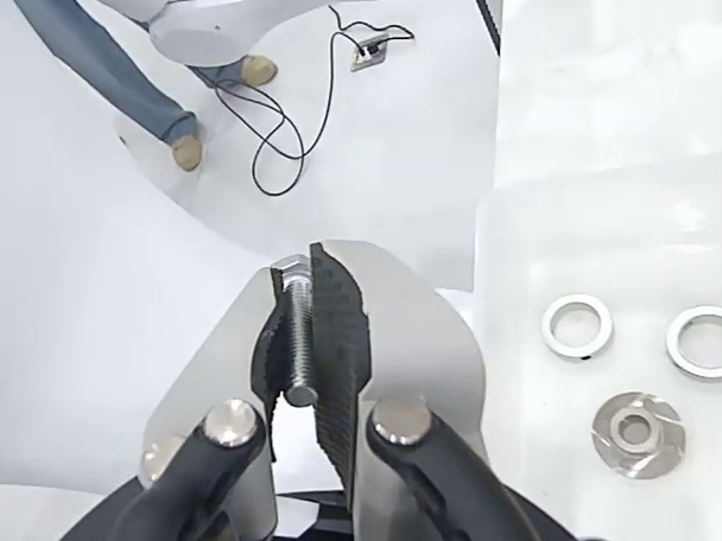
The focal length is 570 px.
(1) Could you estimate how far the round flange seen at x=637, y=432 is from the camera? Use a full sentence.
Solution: The depth of the round flange seen at x=637, y=432 is 36.4 centimeters.
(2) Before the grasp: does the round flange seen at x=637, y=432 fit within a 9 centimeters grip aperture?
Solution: Yes
